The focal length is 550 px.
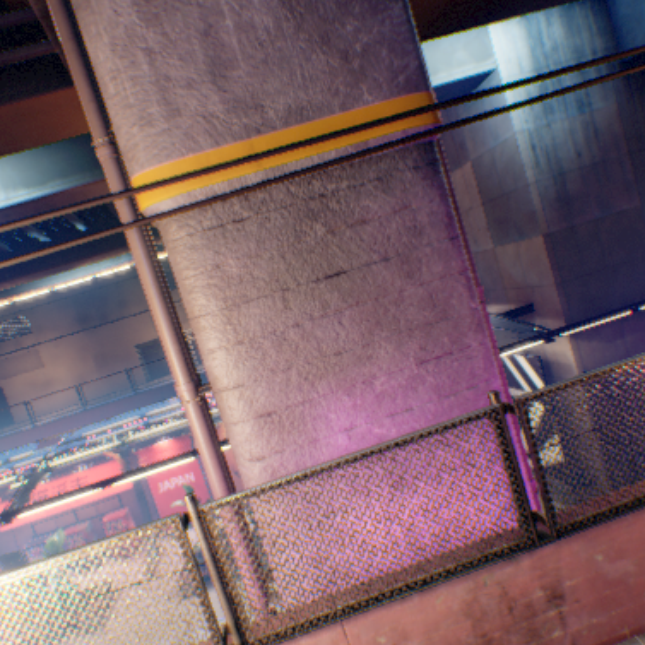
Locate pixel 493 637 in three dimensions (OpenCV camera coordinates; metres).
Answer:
(1.34, 2.50, 4.28)

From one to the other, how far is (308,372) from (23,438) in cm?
2463

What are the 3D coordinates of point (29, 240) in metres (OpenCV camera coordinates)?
(-13.30, -3.66, 24.43)

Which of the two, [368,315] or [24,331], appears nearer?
[368,315]

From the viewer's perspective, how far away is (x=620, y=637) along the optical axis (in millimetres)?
4459

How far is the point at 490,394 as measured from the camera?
4387mm

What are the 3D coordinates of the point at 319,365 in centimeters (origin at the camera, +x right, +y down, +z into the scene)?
(-5, 46, 569)

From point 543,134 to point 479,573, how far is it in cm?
1495

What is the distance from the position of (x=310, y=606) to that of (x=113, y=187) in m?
4.49

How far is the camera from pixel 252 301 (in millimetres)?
5564

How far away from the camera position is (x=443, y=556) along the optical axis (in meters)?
4.63

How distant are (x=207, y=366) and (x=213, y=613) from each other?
247 cm

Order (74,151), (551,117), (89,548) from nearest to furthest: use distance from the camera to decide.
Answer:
(89,548) → (74,151) → (551,117)

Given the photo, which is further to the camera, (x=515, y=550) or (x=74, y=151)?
(x=74, y=151)

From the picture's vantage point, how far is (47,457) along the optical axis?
51.6ft

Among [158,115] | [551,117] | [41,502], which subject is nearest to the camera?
[158,115]

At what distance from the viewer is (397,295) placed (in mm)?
5812

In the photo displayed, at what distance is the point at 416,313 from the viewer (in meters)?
5.85

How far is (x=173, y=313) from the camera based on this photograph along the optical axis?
6354 mm

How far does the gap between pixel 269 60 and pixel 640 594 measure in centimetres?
581

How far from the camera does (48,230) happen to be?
24.2m

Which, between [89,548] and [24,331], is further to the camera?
[24,331]

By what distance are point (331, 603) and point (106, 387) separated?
45.1 meters
